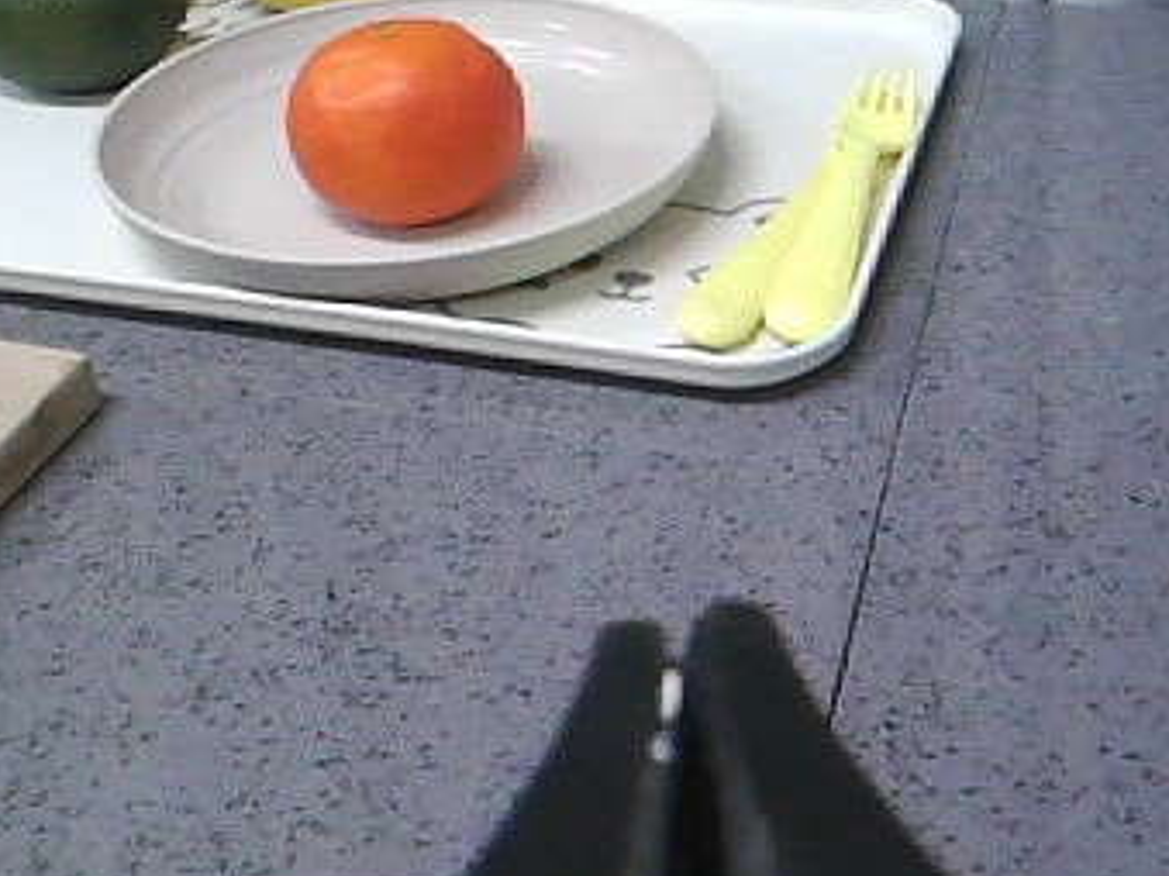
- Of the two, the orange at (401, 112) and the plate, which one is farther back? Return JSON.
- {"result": "plate"}
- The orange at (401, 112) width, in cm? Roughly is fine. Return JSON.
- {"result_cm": 7}
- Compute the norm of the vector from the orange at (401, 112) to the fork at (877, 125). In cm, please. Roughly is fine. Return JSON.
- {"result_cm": 16}
